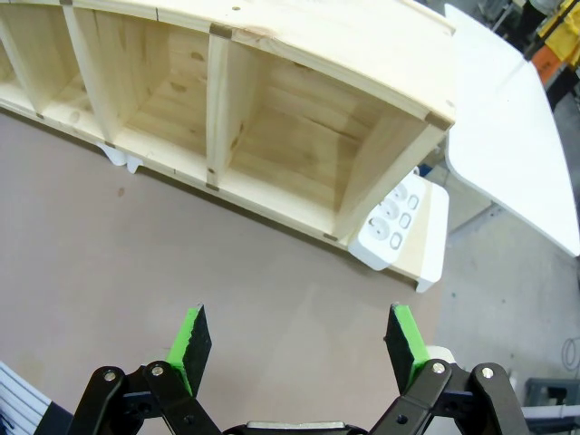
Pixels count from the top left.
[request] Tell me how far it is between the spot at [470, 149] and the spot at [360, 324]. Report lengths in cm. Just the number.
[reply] 58
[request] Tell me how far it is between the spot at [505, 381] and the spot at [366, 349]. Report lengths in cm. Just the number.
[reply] 44
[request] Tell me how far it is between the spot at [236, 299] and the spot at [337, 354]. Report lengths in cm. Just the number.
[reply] 18
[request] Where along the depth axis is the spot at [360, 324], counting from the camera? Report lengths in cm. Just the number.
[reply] 50
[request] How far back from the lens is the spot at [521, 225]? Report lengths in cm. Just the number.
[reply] 199
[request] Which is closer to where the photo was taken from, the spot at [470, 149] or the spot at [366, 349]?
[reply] spot at [366, 349]
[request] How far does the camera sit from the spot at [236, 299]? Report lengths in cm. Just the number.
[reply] 48
